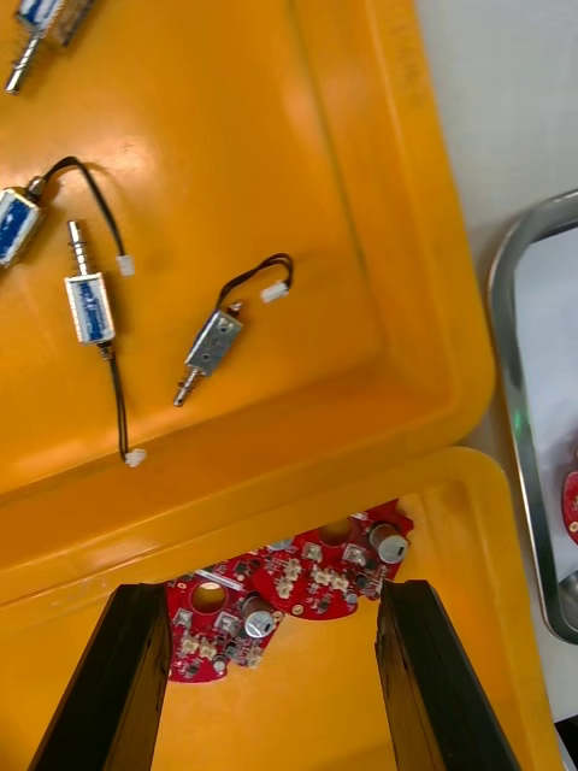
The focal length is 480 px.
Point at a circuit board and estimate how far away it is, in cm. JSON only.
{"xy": [318, 574], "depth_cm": 25.4}
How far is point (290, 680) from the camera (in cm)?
29.5
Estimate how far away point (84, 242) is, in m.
0.211
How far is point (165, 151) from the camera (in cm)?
20.4
